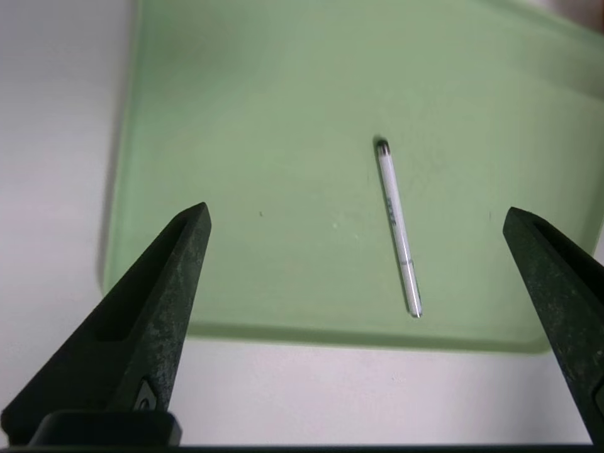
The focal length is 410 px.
i need the depth for the spot at <53, 345>
A) 44 centimeters B) 26 centimeters
B

From where this photo was taken, how far away is the spot at <305, 150>?
A) 11 centimeters B) 27 centimeters C) 17 centimeters
B

How far back from the lens is the spot at <304, 412>?
A) 50 centimeters B) 32 centimeters
B

Who's closer to the camera, the pen seen at <398, 228> or the tray seen at <187, 94>?
A) the tray B) the pen
A

Please report the distance between the lens and the spot at <59, 326>.
A) 26 centimeters B) 52 centimeters C) 7 centimeters D) 13 centimeters
A

